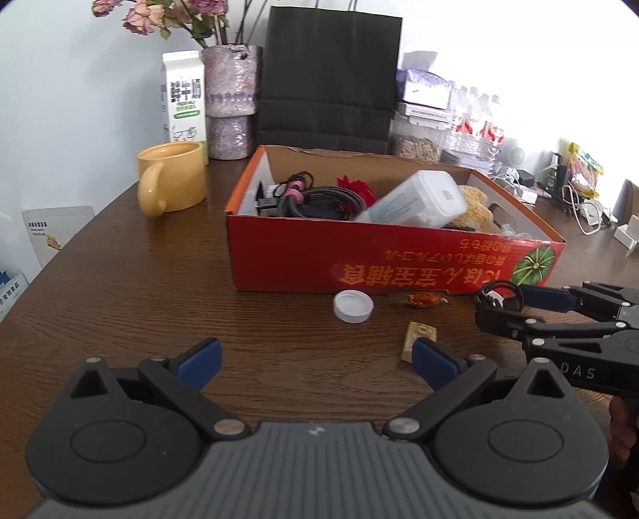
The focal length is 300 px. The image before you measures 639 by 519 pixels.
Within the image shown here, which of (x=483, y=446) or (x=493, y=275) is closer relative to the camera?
(x=483, y=446)

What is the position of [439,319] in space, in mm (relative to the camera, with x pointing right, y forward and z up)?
(101, 230, -44)

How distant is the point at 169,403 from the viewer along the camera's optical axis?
6.7 centimetres

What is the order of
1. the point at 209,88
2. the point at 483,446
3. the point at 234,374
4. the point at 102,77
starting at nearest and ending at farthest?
the point at 483,446
the point at 234,374
the point at 209,88
the point at 102,77

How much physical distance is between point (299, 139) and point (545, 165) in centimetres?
72.2

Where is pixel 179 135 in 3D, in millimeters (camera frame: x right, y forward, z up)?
(-250, 464, 237)

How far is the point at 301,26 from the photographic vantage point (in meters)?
0.418

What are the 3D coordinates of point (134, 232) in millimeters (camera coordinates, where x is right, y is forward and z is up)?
(-219, 309, 40)

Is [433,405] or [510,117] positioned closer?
[433,405]

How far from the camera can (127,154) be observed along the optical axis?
0.630 m

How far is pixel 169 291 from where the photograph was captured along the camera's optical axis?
234mm

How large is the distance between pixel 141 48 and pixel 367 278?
744 millimetres

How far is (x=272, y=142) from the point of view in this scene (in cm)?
54.1

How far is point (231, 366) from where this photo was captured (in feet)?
0.594

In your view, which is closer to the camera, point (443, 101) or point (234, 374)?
point (234, 374)

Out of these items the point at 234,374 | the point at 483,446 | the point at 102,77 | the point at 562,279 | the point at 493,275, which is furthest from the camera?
the point at 102,77

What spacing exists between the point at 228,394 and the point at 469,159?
1.989 feet

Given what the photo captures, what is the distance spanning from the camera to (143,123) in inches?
23.19

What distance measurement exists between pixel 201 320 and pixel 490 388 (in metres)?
0.196

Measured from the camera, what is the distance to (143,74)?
20.30 inches

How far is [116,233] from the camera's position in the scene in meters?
0.306

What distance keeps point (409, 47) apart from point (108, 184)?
2.811 feet

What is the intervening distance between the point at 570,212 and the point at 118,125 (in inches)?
47.45
